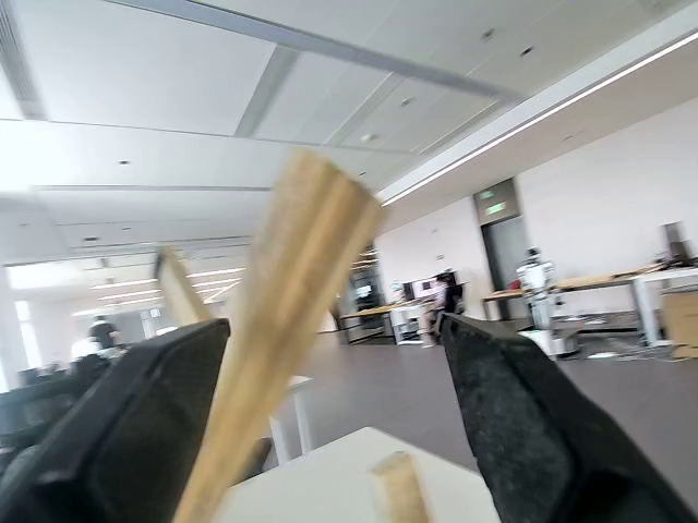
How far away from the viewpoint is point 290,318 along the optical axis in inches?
4.57

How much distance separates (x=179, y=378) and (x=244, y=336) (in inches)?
1.88

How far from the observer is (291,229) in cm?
11.5

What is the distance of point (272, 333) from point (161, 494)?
0.183 feet

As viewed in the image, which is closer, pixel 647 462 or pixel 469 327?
pixel 647 462

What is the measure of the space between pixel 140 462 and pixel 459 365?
0.074 m

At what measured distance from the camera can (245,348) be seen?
11.8cm

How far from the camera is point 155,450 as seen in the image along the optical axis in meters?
0.067

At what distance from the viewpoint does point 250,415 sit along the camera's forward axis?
0.126m

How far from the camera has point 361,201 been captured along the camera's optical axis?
0.365 feet

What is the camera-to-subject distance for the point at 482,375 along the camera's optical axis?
0.073 meters

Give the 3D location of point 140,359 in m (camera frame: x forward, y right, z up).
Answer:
(0.068, -0.041, -0.014)

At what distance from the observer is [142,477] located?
2.60 inches

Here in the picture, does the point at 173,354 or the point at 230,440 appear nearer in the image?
the point at 173,354

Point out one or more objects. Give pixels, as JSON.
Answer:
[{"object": "dark doorway", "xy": [505, 256]}, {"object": "small green lit sign", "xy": [495, 208]}]

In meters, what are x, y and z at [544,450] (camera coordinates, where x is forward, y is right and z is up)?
(0.057, 0.035, -0.027)

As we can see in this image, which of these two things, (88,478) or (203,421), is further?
(203,421)
